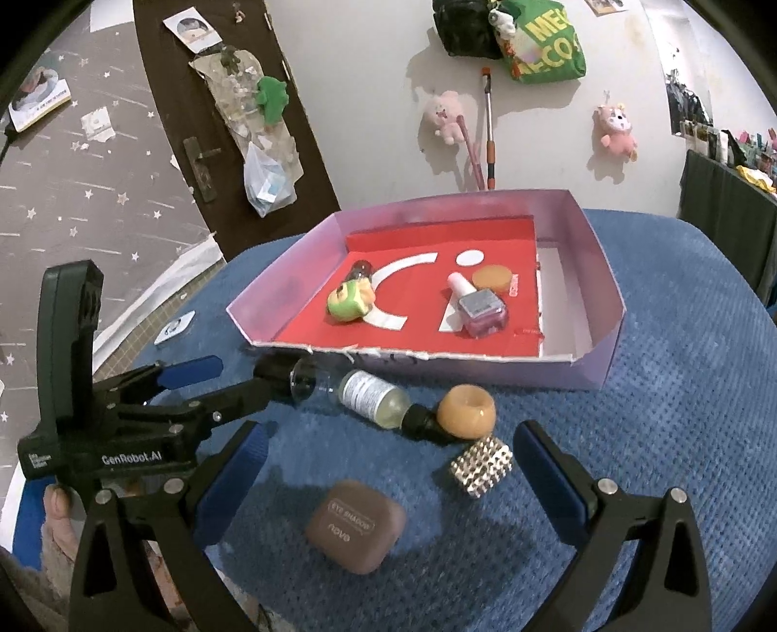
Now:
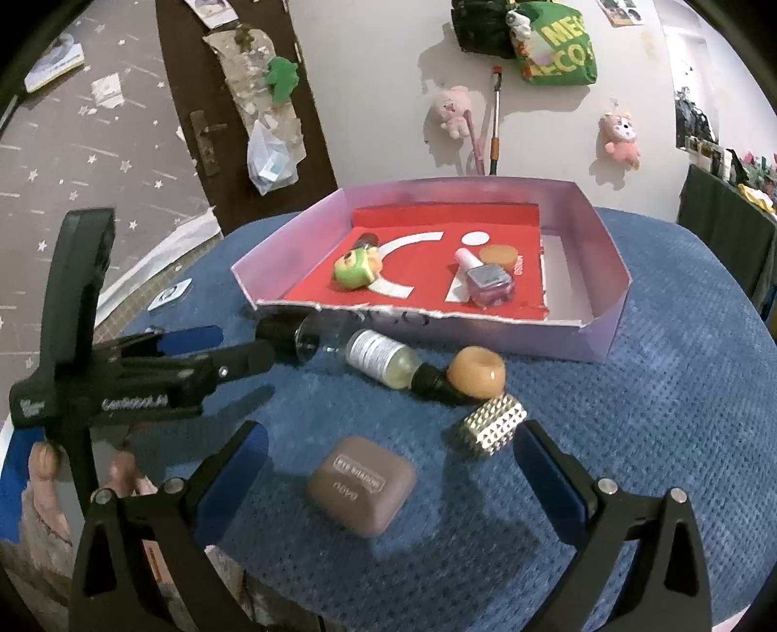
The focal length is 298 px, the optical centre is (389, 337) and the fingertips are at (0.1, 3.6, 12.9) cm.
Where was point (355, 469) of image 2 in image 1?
[348, 513]
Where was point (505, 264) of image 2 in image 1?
[498, 288]
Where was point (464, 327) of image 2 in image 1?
[454, 365]
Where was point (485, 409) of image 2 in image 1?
[473, 451]
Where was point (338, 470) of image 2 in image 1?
[332, 512]
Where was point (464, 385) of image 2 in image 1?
[454, 426]
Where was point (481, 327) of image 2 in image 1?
[469, 366]
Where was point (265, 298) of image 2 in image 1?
[261, 338]
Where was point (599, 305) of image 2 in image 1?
[595, 329]
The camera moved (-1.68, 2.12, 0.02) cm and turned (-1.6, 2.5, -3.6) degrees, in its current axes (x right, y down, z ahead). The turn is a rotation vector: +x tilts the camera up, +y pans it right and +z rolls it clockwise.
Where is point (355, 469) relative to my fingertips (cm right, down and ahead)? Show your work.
Match in image 1: (348, 513)
Lens distortion: too large to triangulate
Estimated depth: about 14.0 cm
Right of the camera: about -1.7 cm
Down from the camera: about 6.7 cm
From the fingertips = (right, down, depth) - fingertips = (-1.7, 6.7, 14.0) - (0.1, 3.6, 12.9) = (-1.8, 3.1, 1.1) cm
Between the fingers? no
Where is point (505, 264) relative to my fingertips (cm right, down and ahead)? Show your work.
Match in image 1: (498, 288)
Lens distortion: too large to triangulate
Estimated depth: about 25.0 cm
Right of the camera: about 10.5 cm
Down from the camera: about -6.6 cm
From the fingertips = (right, down, depth) - fingertips = (10.5, -6.6, 25.0) - (0.1, 3.6, 12.9) = (10.4, -10.2, 12.1) cm
Between the fingers? no
